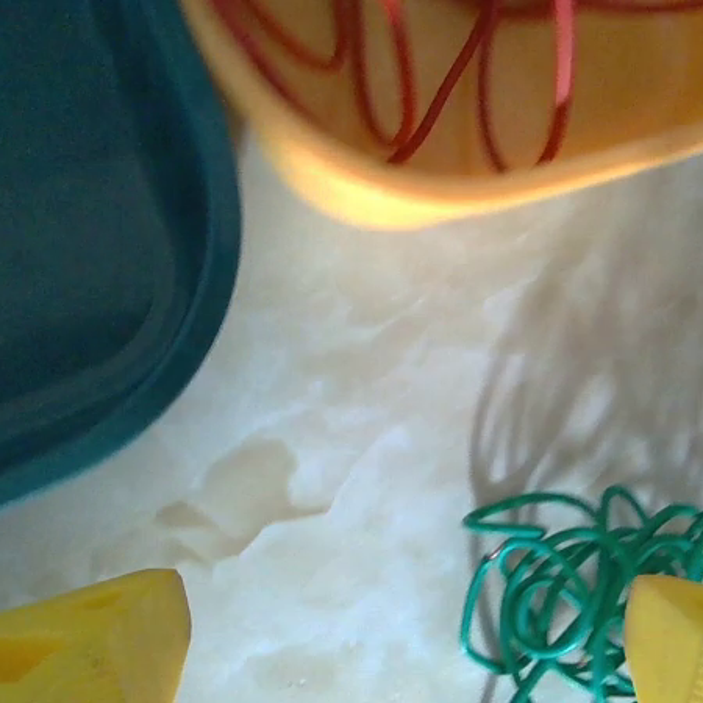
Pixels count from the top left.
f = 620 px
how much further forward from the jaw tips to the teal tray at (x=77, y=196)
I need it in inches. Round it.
4 inches.
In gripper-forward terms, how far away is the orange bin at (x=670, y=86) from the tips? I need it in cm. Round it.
15 centimetres.
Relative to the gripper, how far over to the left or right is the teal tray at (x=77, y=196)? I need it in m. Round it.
0.09 metres left.
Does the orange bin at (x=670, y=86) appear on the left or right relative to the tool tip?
Right.
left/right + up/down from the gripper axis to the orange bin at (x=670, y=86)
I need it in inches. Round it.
3 inches right, then 3 inches up.
